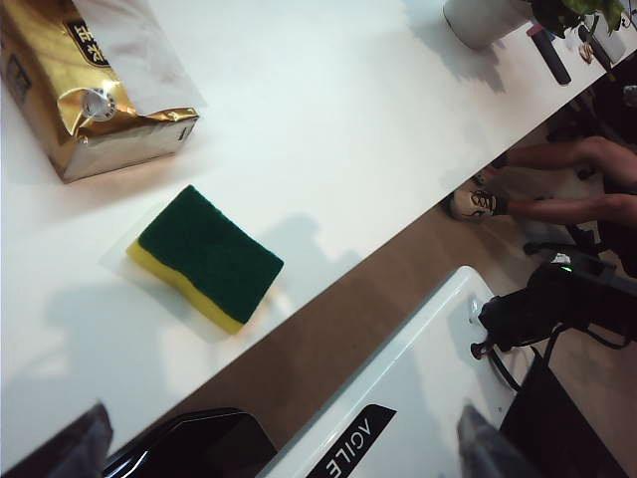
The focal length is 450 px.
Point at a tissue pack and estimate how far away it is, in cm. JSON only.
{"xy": [89, 95], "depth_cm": 30.5}
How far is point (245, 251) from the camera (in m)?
0.37
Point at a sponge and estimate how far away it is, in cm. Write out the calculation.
Pixel: (208, 254)
Edges: (156, 217), (259, 302)
Apparent span = √((259 - 156)² + (302 - 217)²) = 134 px
Real span ≈ 10.0 cm
Distance from the camera = focal length × real span / apparent span = 450 × 10.0 / 134 = 33.6 cm
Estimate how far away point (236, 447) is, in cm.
98.8
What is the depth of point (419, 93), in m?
0.70
